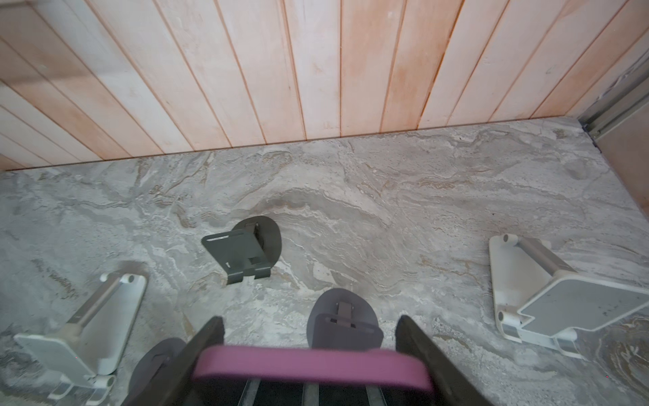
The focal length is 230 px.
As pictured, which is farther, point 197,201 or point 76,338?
point 197,201

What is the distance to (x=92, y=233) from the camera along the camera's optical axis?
37.9 cm

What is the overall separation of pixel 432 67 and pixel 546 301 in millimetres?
288

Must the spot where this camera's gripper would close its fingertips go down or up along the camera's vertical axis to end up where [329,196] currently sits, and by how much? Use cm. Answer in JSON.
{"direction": "up", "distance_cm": 5.4}

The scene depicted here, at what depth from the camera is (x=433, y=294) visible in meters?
0.279

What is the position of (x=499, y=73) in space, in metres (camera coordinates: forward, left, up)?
(0.326, -0.276, 0.170)

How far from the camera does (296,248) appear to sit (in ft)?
1.064

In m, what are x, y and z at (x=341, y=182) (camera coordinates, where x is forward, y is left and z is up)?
(0.362, -0.053, 0.024)

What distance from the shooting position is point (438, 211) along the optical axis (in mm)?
324

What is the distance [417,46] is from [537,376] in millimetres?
377

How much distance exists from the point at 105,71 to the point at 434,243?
51.0 centimetres

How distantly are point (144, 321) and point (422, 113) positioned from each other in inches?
20.19

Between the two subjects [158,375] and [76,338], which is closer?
[158,375]

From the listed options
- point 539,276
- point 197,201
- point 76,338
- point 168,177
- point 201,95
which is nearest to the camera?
point 76,338

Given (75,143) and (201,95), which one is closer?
(201,95)

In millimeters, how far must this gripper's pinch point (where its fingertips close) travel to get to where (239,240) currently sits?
171

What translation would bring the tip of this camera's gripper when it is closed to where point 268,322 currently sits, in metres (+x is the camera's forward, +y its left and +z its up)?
(0.193, 0.050, -0.096)

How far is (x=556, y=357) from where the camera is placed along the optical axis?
0.240 metres

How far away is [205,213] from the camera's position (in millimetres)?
368

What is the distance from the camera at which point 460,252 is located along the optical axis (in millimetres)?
296

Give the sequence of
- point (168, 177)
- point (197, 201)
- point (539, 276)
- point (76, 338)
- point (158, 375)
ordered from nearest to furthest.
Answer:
1. point (158, 375)
2. point (76, 338)
3. point (539, 276)
4. point (197, 201)
5. point (168, 177)

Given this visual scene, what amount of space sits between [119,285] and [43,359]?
0.297ft

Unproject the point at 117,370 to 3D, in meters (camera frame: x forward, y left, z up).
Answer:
(0.285, 0.240, -0.204)

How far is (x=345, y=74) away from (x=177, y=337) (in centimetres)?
40.5

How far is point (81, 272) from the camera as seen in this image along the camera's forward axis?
1.146 feet

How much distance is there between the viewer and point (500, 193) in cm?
32.4

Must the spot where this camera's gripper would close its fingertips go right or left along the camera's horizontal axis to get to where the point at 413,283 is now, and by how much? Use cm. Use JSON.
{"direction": "right", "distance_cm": 13.4}
